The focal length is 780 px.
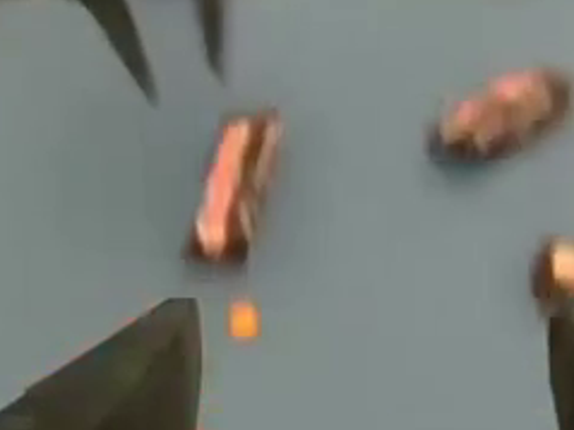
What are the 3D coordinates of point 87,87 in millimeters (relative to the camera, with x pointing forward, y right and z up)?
(491, -126, 81)

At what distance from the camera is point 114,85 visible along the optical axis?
0.491 m

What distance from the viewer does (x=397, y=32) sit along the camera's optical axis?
513mm

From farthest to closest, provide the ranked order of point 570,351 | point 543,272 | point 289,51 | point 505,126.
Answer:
point 289,51
point 505,126
point 543,272
point 570,351

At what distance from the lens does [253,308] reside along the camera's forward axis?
16.16 inches

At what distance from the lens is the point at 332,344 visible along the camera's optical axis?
0.399m

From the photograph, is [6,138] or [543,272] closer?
[543,272]

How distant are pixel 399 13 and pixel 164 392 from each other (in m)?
0.472

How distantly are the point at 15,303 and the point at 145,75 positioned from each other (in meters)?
0.143

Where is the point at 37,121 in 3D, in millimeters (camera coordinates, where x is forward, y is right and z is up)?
(477, -153, 57)

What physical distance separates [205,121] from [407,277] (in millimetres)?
157

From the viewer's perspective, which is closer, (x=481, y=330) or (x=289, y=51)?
(x=481, y=330)

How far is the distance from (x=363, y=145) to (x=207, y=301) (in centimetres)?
13.5

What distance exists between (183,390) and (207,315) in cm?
31.7

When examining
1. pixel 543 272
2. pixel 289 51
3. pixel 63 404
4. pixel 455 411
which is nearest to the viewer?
pixel 63 404

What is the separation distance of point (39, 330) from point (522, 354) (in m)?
0.249

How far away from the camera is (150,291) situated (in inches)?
16.41

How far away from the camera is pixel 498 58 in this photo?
50.0 cm

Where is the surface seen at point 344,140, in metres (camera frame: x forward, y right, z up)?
(0.466, 0.035, 0.045)

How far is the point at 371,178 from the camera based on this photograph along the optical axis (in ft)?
1.482

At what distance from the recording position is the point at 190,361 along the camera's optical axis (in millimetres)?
96

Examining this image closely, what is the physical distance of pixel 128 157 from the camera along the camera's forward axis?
462mm

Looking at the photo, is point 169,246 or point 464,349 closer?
point 464,349
